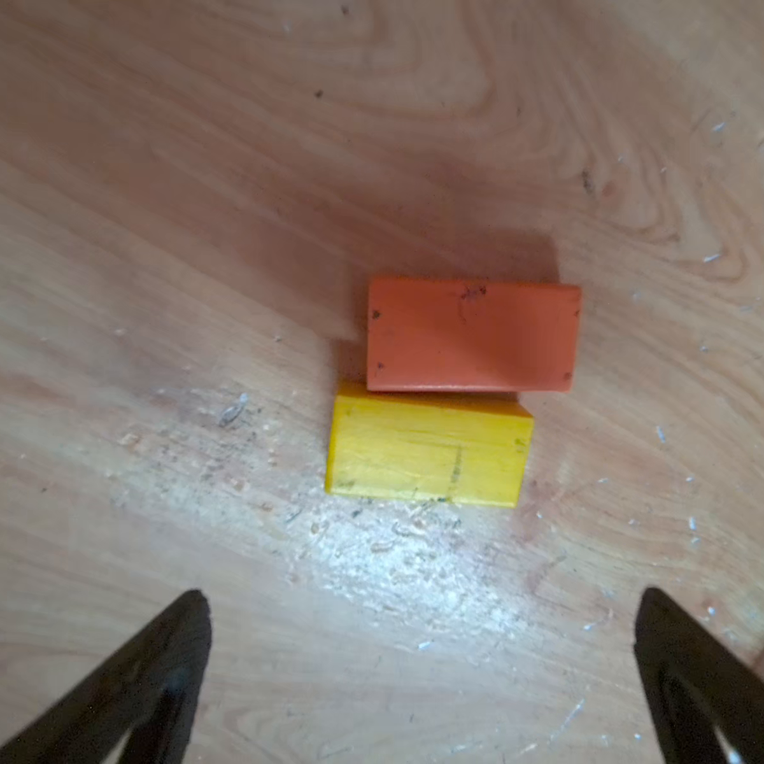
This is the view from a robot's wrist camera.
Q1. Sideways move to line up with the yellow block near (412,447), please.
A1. 3 millimeters left

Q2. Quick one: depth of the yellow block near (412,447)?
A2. 124 millimeters

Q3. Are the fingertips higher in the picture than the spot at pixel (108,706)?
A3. yes

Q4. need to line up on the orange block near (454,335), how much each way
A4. 9 millimeters right, 42 millimeters up

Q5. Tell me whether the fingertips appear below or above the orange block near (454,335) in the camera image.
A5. below

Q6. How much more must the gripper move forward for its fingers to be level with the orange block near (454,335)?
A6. 48 millimeters

